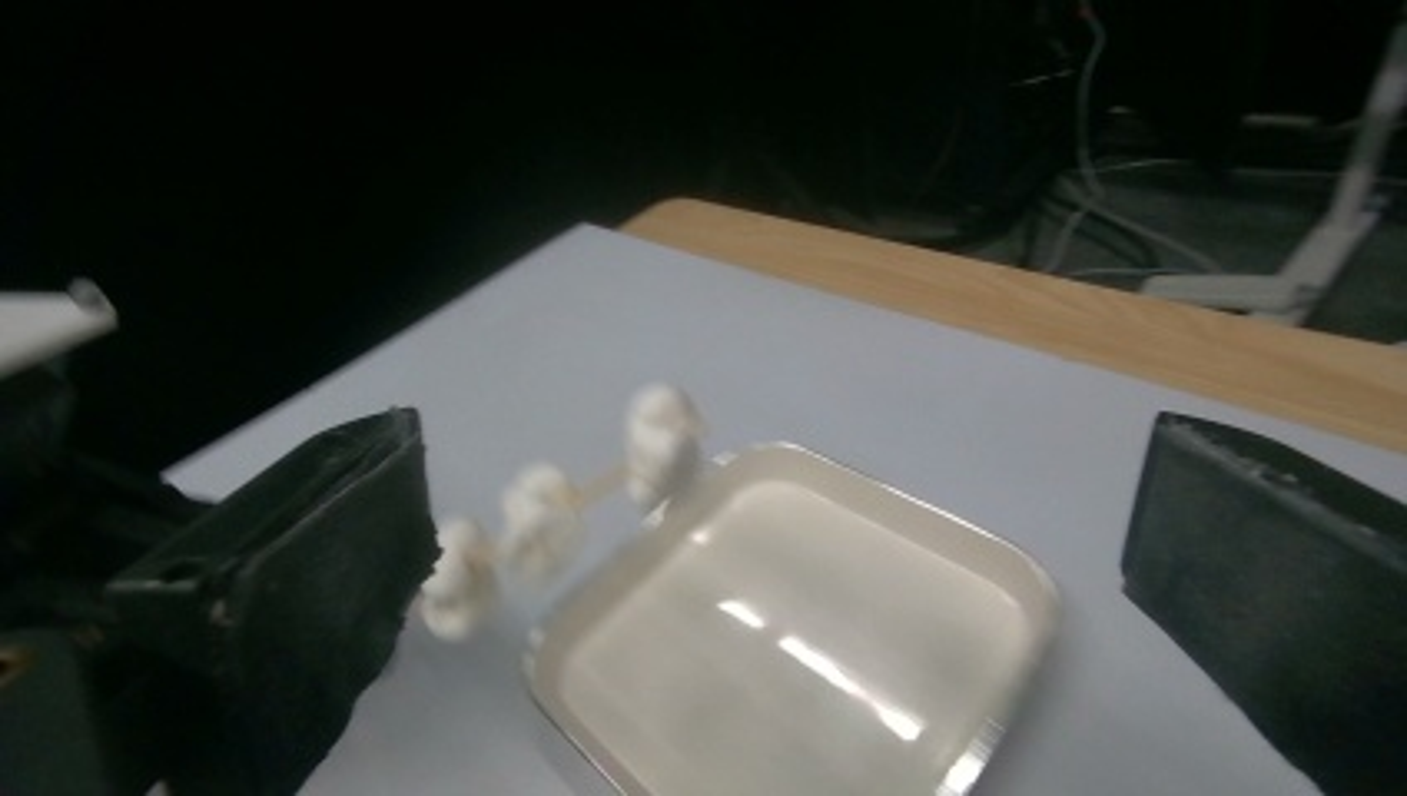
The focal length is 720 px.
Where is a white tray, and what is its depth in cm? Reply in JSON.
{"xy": [794, 651], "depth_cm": 26.1}
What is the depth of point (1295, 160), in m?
1.47
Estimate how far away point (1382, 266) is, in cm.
127.0
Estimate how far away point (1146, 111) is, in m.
1.53
